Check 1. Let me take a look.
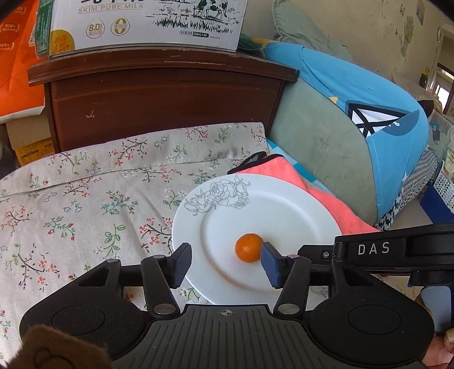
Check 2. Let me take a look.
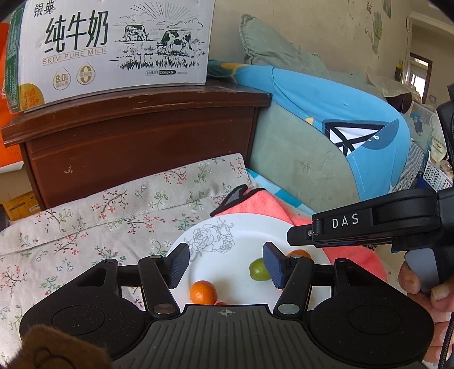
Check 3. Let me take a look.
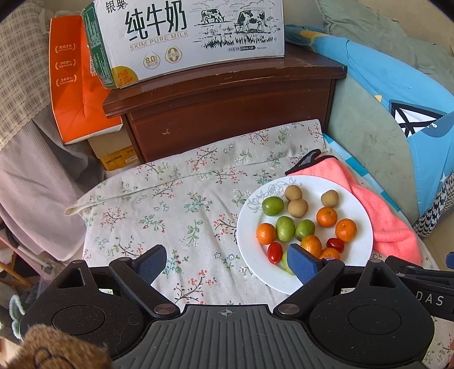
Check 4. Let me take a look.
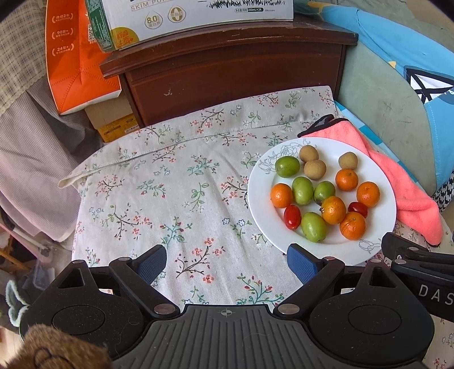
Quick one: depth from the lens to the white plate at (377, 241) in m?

Approx. 0.194 metres

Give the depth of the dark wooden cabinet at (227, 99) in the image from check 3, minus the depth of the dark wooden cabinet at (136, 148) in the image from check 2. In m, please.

0.052 metres

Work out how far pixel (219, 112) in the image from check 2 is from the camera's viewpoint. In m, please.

Approx. 0.368 metres

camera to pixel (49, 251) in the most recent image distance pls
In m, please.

Approx. 0.558 metres

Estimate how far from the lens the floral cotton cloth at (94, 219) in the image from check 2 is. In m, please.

Approx. 0.271 metres

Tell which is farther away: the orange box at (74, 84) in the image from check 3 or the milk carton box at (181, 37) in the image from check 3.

The orange box

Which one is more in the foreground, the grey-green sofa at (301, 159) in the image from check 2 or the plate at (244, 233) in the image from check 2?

The plate

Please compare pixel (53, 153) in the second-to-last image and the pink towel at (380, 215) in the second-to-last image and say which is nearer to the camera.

The pink towel at (380, 215) in the second-to-last image

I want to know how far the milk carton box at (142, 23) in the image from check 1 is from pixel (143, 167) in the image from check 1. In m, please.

Approx. 0.241 metres

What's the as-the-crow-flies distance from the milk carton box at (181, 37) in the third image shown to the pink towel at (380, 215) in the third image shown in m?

Approx. 0.452 metres

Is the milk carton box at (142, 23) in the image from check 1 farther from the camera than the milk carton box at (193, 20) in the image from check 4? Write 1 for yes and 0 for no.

0

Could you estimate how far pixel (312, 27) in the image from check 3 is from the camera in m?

Approx. 0.518 metres

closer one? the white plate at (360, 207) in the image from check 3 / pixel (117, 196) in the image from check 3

The white plate at (360, 207) in the image from check 3

